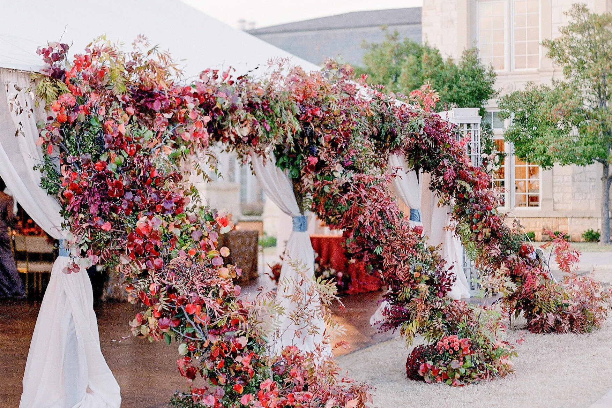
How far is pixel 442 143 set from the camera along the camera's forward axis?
230 inches

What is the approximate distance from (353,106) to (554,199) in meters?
12.0

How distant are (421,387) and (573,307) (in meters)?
2.55

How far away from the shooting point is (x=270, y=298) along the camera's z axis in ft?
11.2

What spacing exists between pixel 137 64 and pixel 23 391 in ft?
6.75

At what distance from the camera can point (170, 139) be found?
3.84 m

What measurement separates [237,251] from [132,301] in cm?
669

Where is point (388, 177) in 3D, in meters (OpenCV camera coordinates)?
(0.65, -0.21, 5.09)

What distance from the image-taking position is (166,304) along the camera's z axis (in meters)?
3.34

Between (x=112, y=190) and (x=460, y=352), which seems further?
(x=460, y=352)

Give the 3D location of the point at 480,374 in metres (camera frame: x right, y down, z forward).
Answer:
(1.30, 1.27, 4.78)

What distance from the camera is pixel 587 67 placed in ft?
48.8

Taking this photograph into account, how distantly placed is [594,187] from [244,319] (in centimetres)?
1409

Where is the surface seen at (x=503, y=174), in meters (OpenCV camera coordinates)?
(4.77, -0.70, 15.59)

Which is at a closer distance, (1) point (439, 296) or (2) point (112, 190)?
(2) point (112, 190)

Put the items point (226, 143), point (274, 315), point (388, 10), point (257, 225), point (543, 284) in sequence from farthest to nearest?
point (388, 10)
point (257, 225)
point (543, 284)
point (226, 143)
point (274, 315)

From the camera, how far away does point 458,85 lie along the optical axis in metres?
15.6

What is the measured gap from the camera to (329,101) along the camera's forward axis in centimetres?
481

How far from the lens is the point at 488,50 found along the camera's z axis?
16.4 m

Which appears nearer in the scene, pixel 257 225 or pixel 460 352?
pixel 460 352

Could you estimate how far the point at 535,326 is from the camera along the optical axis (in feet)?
21.2

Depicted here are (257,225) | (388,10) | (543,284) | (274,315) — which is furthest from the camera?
(388,10)

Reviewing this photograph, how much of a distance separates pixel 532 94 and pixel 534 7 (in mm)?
2609
